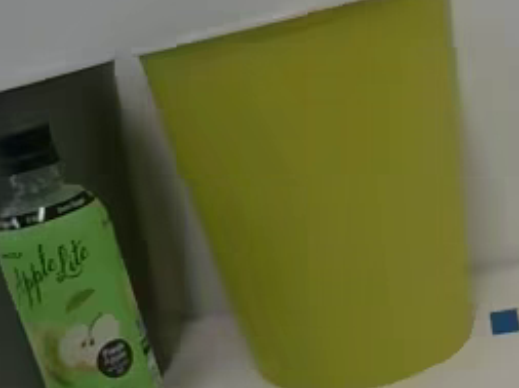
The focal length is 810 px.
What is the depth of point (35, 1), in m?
0.598
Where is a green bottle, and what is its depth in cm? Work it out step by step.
Pixel: (60, 261)
Opposite edges: (23, 325), (132, 289)
Apparent size = √((132 - 23)² + (325 - 289)²) = 115 px
Physical size ≈ 6.2 cm
Depth = focal length · physical size / apparent size = 810 · 6.2 / 115 = 43.7 cm
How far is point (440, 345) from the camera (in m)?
0.515
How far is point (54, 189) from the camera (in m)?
0.424
